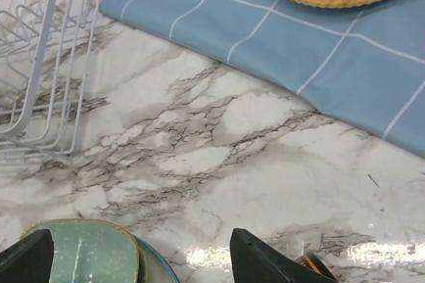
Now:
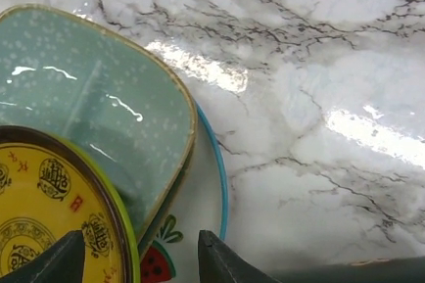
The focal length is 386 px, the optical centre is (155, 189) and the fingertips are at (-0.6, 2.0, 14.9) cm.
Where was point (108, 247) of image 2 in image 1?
out of view
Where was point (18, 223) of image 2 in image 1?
out of view
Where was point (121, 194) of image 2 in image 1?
out of view
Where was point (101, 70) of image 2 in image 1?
[82, 243]
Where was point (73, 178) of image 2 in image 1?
out of view
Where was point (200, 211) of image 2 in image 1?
out of view
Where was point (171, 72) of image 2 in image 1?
[116, 226]
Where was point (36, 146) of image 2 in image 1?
out of view
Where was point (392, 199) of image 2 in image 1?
[284, 249]
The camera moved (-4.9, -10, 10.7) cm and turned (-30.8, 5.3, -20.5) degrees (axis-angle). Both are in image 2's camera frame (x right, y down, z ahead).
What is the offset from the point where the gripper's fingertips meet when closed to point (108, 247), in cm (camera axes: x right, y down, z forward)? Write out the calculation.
Same point in image 1: out of view, so can't triangulate
Depth ≈ 19.3 cm
Right of the camera = (x − centre x) × depth / focal length = (108 − 155) × 19.3 / 386 = -2.4 cm
Down from the camera = (y − centre y) × depth / focal length = (247 − 189) × 19.3 / 386 = 2.9 cm
From the fingertips = (right, down, depth) − fingertips = (-2.4, 2.9, 19.3) − (-0.6, 2.0, 14.9) = (-1.8, 0.9, 4.4) cm
If I closed now, would that point be between the fingertips? no
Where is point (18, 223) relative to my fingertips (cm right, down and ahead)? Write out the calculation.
Same point in image 1: out of view, so can't triangulate
Depth ≈ 21.9 cm
Right of the camera = (x − centre x) × depth / focal length = (18 − 155) × 21.9 / 386 = -7.8 cm
Down from the camera = (y − centre y) × depth / focal length = (223 − 189) × 21.9 / 386 = 1.9 cm
From the fingertips = (right, down, depth) − fingertips = (-7.8, 1.9, 21.9) − (-0.6, 2.0, 14.9) = (-7.2, -0.1, 7.0) cm
If I closed now, would that point be between the fingertips? no
